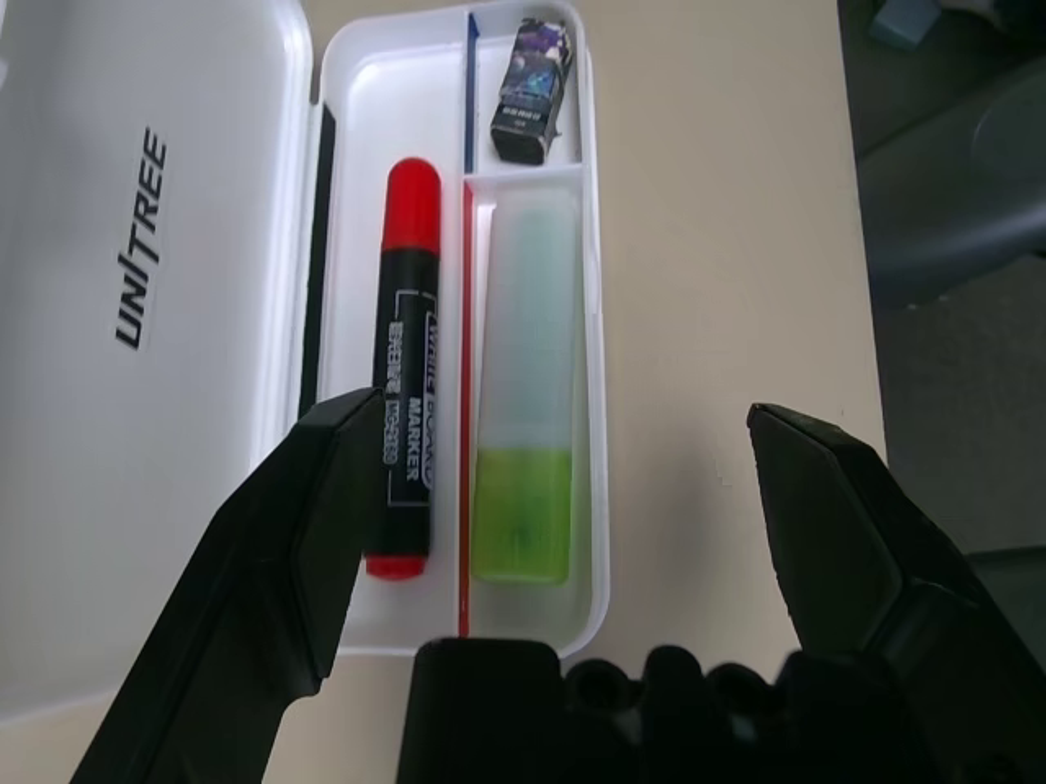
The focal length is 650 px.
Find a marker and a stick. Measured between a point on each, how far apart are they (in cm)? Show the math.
Marker: at (407, 376), depth ≈ 17.7 cm
Stick: at (527, 376), depth ≈ 18.0 cm
Difference in the image plane ≈ 3.3 cm
Depth difference = 18.0 − 17.7 = 0.3 cm
Distance = √(difference in the image plane² + depth difference²) = √(3.3² + 0.3²) = 3.3 cm
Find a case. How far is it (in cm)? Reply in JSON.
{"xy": [602, 489], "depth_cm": 17.4}
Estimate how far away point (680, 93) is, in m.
0.20
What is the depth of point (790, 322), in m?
0.18
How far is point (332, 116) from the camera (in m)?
0.21
